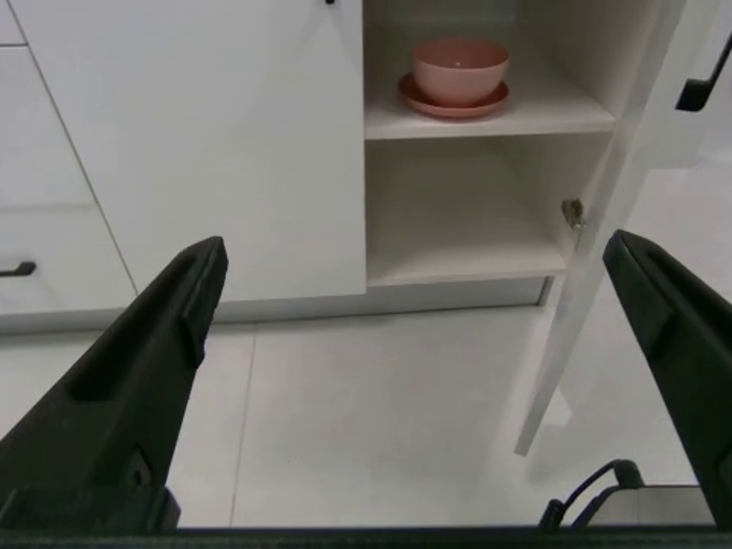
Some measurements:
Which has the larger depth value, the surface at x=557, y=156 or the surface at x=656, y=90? surface at x=557, y=156
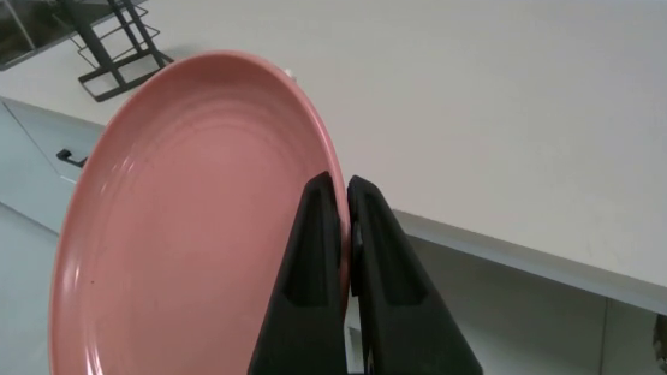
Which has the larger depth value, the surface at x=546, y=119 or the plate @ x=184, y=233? surface at x=546, y=119
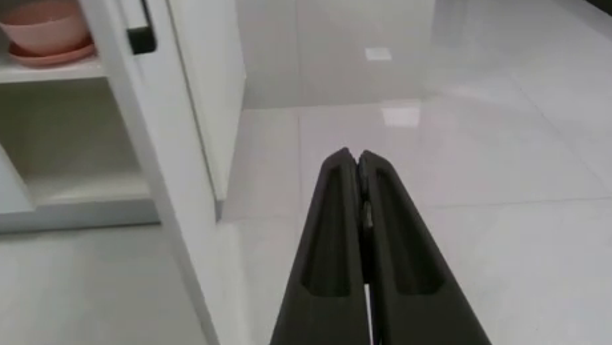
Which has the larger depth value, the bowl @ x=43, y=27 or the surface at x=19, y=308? surface at x=19, y=308
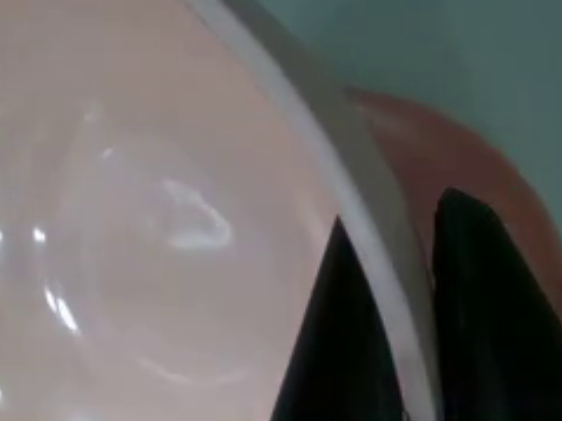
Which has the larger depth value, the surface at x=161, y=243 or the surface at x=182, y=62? surface at x=161, y=243
